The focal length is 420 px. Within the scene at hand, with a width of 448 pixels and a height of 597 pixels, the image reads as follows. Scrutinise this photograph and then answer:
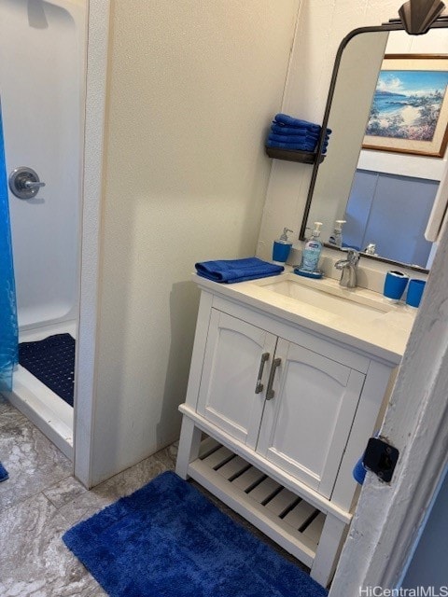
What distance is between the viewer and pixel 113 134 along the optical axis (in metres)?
1.25

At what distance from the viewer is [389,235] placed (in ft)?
5.11

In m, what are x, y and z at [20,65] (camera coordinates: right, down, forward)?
(-1.06, -1.21, 2.21)

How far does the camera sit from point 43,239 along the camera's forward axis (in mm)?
2576

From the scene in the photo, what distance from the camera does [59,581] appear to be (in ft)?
4.10

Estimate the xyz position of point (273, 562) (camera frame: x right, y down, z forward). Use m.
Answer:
(0.16, 0.87, 1.40)

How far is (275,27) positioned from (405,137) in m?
0.66

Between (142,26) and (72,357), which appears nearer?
(142,26)

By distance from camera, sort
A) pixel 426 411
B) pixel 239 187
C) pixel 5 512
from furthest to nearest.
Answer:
pixel 239 187 > pixel 5 512 > pixel 426 411

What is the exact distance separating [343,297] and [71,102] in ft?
6.42

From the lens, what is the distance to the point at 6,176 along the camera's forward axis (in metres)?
1.77

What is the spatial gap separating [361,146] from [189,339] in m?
1.01

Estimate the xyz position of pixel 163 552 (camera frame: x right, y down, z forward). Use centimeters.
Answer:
(-20, 83, 138)

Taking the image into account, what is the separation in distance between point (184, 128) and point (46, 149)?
1.36 metres

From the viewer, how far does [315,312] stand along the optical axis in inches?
51.2

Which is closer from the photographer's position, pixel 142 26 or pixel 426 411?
pixel 426 411

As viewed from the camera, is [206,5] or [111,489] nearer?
[206,5]

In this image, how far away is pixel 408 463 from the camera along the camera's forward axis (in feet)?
1.72

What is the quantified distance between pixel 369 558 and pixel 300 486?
0.80 metres

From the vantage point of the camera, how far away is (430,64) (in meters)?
1.39

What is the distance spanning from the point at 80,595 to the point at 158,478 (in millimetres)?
514

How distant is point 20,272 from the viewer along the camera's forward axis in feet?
8.30

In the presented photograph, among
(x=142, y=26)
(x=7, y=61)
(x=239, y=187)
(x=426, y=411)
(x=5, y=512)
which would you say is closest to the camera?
(x=426, y=411)
